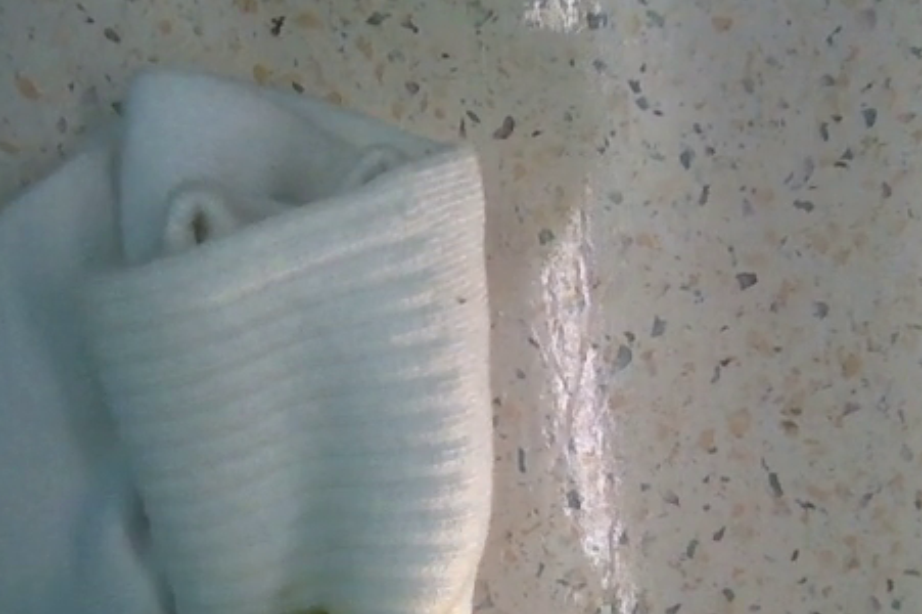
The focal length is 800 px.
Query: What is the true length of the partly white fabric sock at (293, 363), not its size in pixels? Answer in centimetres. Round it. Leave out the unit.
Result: 6
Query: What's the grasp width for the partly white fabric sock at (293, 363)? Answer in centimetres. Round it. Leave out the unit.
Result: 4
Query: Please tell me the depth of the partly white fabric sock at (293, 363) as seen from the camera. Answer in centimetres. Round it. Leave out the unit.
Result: 8
